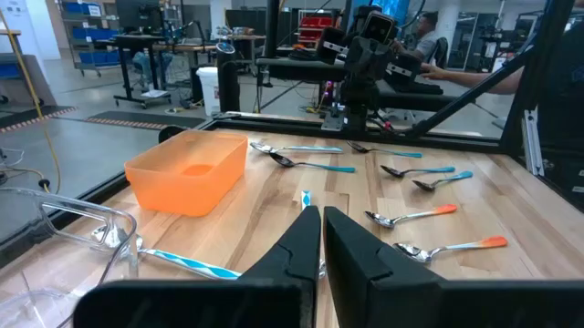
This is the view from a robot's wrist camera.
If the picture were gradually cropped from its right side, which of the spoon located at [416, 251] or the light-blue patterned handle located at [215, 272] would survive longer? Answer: The light-blue patterned handle
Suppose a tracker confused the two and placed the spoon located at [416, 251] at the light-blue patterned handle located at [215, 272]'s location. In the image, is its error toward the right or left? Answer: Left
